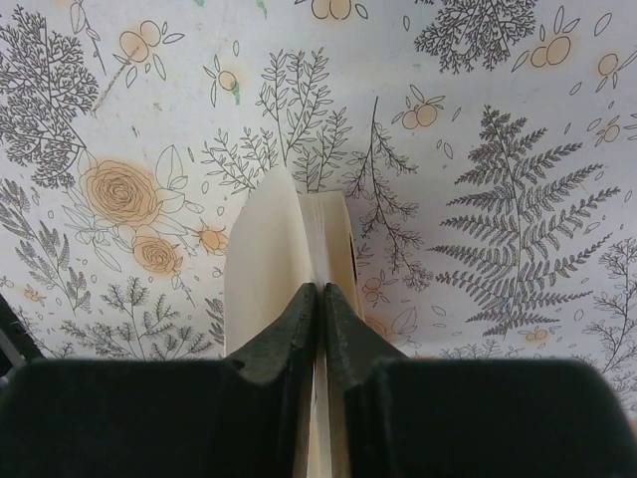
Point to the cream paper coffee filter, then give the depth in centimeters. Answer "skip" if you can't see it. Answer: (270, 240), 18.9cm
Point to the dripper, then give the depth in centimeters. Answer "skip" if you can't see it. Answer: skip
